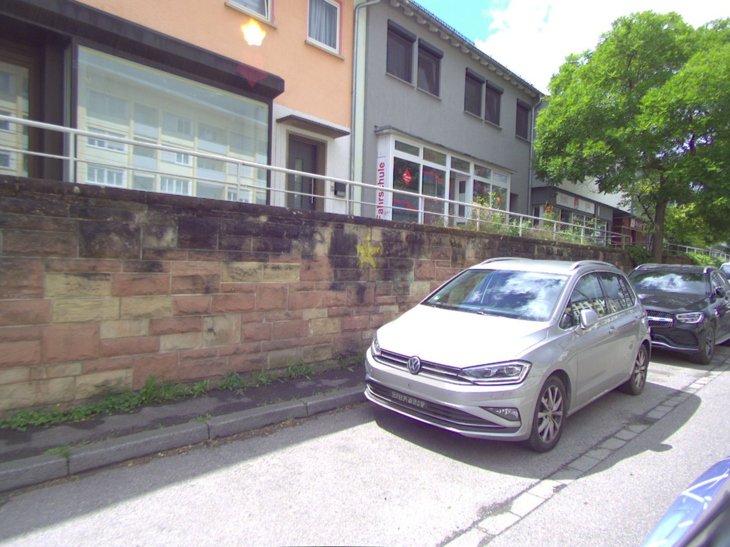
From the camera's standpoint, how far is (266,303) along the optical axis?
4.89m

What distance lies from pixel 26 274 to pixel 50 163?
158 inches

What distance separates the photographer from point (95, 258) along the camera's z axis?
366cm

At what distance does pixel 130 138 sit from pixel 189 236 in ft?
3.23

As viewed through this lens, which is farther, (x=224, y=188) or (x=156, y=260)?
(x=224, y=188)

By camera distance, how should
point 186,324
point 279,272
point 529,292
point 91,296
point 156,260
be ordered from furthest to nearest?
point 529,292, point 279,272, point 186,324, point 156,260, point 91,296

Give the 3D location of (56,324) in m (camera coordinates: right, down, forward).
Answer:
(-2.49, 0.40, 3.50)

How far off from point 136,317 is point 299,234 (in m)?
1.95

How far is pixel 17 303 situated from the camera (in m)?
3.29

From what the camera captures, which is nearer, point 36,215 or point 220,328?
point 36,215

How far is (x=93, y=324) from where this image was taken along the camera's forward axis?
12.1 ft

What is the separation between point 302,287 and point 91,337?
2.26m

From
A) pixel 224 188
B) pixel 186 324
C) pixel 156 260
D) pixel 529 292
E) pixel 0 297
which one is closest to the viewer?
pixel 0 297

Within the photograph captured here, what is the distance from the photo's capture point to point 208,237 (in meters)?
4.32

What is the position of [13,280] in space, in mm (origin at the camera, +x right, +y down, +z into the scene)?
(-2665, 50, 3259)

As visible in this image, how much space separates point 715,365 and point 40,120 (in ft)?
31.6

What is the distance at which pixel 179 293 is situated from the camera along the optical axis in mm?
4180

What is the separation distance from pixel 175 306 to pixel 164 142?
149 centimetres

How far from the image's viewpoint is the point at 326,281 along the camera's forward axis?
5.46m

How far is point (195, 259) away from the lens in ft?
14.1

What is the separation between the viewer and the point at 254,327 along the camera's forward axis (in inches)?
188

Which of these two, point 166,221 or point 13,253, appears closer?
point 13,253

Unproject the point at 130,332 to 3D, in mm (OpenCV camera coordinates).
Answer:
(-2086, 508, 3894)
